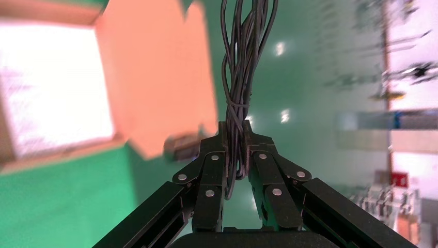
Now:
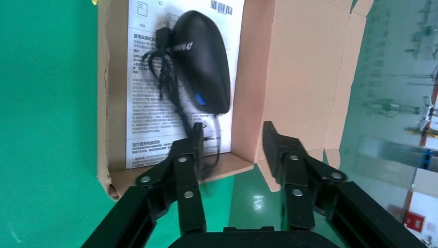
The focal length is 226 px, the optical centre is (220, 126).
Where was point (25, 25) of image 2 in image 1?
out of view
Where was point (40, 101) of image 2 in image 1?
out of view
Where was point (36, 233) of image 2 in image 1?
out of view
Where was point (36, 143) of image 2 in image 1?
out of view
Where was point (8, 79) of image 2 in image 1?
out of view
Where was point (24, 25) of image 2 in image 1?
out of view
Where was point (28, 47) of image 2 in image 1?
out of view
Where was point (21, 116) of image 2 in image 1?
out of view
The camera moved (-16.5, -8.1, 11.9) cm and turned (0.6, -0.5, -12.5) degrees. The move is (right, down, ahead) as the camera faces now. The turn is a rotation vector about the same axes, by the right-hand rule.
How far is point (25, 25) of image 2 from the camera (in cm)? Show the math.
Same point in image 1: out of view, so can't triangulate
Depth by eye ≈ 17.3 cm
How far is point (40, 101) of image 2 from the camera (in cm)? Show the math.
Same point in image 1: out of view, so can't triangulate
Depth by eye ≈ 18.7 cm
